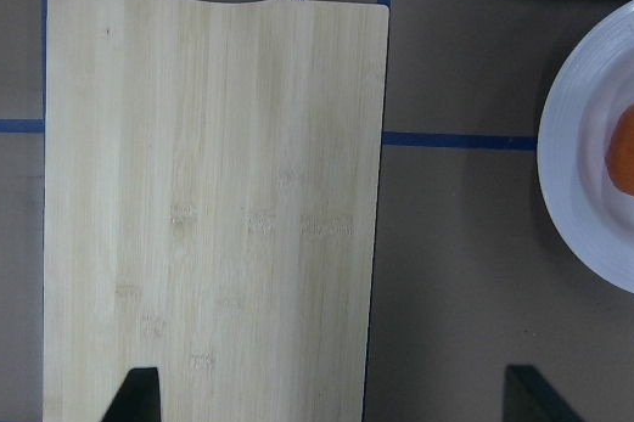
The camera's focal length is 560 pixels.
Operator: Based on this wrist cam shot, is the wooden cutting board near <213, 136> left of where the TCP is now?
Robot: yes
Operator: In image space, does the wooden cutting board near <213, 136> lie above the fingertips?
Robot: Yes.
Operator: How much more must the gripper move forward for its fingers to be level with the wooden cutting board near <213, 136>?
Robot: 25.8 centimeters from the fingertips.
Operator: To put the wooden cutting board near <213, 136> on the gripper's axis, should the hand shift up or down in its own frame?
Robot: You'd move up.
